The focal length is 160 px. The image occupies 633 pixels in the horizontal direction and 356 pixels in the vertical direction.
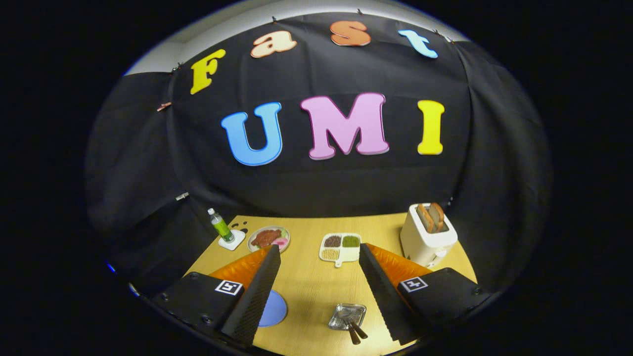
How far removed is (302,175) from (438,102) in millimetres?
776

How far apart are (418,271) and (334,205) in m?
0.72

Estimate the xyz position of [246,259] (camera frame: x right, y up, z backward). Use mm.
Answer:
(-61, -72, -112)

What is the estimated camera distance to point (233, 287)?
0.218 ft

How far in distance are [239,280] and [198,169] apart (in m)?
1.05

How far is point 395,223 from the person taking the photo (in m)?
0.65

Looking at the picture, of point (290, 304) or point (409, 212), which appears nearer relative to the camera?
point (290, 304)

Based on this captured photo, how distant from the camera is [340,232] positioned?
67.1cm

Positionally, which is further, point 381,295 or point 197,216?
point 197,216

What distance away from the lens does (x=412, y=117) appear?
0.56m

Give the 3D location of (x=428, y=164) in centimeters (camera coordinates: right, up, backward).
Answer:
(51.9, 10.9, -65.1)

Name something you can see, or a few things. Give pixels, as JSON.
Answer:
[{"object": "wire cutlery holder", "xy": [346, 312]}]

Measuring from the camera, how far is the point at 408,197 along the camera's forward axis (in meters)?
0.74

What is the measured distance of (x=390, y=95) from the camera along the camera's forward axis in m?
0.53

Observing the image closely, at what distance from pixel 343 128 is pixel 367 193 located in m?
0.36

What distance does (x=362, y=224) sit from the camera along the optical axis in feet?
2.28

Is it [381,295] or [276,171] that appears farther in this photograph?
[276,171]

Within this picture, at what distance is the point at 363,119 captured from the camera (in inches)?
23.61
